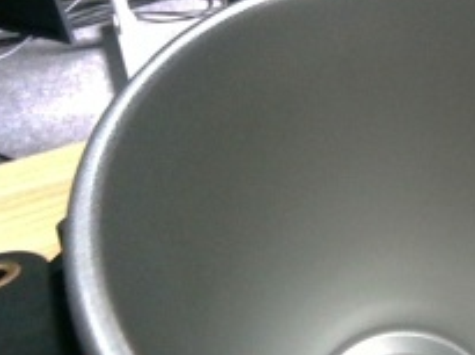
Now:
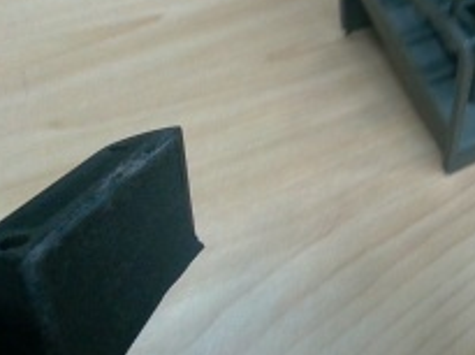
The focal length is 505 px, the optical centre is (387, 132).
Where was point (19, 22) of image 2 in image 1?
out of view
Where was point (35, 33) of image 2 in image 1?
out of view
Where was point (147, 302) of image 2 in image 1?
on the gripper
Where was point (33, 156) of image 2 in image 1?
out of view
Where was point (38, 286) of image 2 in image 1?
on the gripper
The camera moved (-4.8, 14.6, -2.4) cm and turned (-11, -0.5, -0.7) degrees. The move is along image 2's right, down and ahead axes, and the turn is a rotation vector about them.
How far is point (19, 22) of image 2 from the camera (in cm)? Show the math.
In image 1: out of view, so can't triangulate
Depth ≈ 23.9 cm
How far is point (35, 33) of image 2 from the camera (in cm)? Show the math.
In image 1: out of view, so can't triangulate
Depth ≈ 23.4 cm
